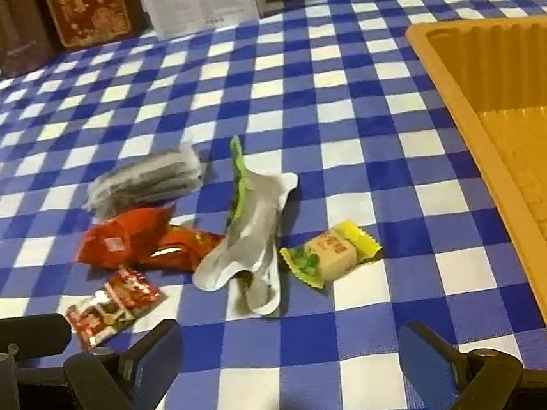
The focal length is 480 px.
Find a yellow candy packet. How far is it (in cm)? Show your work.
Location: (339, 250)
Opposite edges: (321, 234), (344, 274)
Size in the image = √((344 − 321)² + (274 − 234)²) = 46 px
True size ≈ 2.5 cm
Distance = focal length × true size ÷ size in the image = 480 × 2.5 ÷ 46 = 26.1 cm
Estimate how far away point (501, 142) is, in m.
0.302
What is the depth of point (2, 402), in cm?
6.5
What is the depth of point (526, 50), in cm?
30.3
